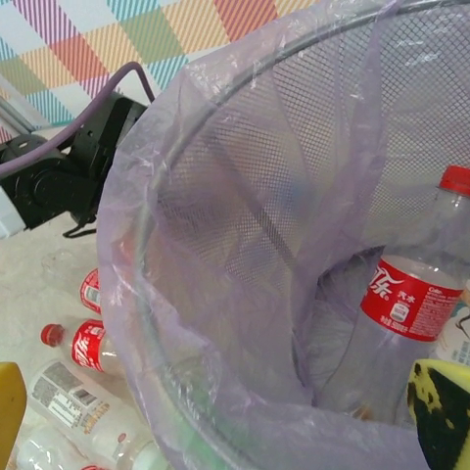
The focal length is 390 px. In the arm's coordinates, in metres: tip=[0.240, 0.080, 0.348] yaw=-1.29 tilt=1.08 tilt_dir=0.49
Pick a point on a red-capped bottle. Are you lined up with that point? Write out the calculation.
Red-capped bottle: at (416, 286)
Going straight down, the gripper lands at: (285, 422)
Offset right in the image ≈ 0.080 m
Offset up in the image ≈ 0.100 m
Image right, in the arm's axes = (cos(yaw), sin(yaw)) = (cos(-1.29), sin(-1.29)) = (0.277, -0.961)
Image up, in the arm's axes = (-sin(yaw), cos(yaw)) = (0.961, 0.277)
Move = offset right × image right + offset up × image up = 0.080 × (0.277, -0.961) + 0.100 × (0.961, 0.277) = (0.118, -0.049) m
New position = tip + move = (0.240, 0.080) + (0.118, -0.049) = (0.358, 0.031) m
Distance to move = √(0.118² + (-0.049)²) = 0.128 m
Lined up (within 0.02 m)? 0.128 ≥ 0.02, so no
